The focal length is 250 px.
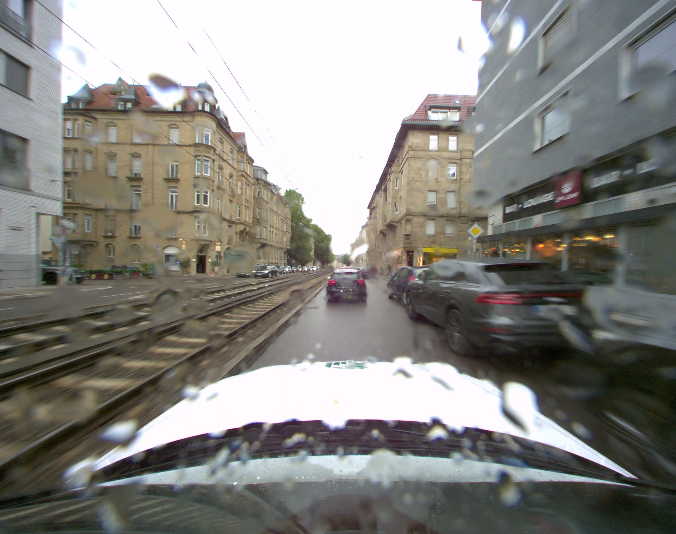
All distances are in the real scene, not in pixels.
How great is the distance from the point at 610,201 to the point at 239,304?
11.7 m

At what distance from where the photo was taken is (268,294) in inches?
506

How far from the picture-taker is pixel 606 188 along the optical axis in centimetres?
681

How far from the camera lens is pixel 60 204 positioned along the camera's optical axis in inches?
553

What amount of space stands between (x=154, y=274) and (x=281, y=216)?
127 ft

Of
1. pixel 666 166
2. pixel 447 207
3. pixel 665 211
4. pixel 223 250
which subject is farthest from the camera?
pixel 223 250

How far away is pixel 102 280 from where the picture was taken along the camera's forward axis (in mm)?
23496

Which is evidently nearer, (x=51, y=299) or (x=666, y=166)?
(x=666, y=166)

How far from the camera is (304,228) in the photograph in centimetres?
7977

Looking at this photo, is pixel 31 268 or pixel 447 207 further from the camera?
pixel 447 207

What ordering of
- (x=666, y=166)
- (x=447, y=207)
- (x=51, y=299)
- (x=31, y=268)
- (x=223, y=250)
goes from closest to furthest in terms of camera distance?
(x=666, y=166) < (x=51, y=299) < (x=31, y=268) < (x=447, y=207) < (x=223, y=250)

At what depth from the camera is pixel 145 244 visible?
95.3 feet

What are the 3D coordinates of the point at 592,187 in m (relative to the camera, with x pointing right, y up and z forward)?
(7.11, 2.18, 7.21)

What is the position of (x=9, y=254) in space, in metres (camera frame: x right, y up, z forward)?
(-15.80, 0.52, 12.00)

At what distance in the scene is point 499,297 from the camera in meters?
3.69

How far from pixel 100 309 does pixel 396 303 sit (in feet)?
32.3

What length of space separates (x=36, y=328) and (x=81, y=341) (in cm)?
234

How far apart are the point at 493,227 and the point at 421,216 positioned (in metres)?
17.0

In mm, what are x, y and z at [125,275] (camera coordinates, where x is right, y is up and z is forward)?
(-20598, -912, 23959)

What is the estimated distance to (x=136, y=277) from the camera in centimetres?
2509

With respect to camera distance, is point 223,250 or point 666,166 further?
point 223,250

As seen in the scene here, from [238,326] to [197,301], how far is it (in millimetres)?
5201

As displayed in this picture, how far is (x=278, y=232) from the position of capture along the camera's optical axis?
60859 millimetres
